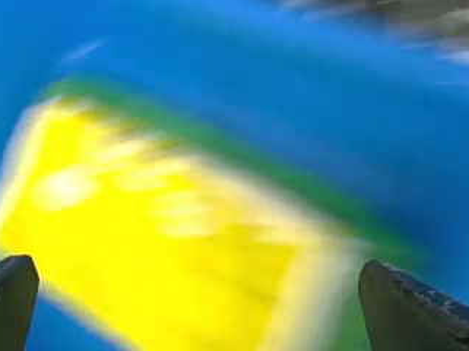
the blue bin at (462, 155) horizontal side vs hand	Right
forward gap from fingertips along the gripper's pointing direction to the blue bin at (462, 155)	9.6 cm
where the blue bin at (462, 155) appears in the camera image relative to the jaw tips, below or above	Above
